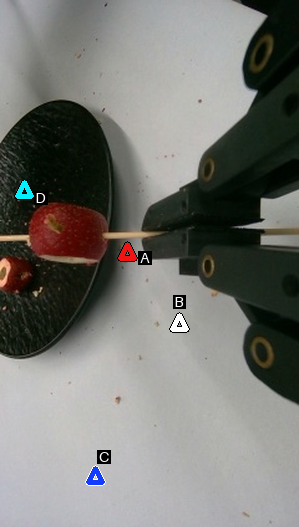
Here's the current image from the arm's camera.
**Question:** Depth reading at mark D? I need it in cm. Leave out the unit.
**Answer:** 25.1

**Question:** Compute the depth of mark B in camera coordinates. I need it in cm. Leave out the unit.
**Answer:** 14.9

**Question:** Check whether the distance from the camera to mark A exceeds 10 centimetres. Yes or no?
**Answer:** Yes.

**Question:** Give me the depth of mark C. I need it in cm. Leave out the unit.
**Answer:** 17.2

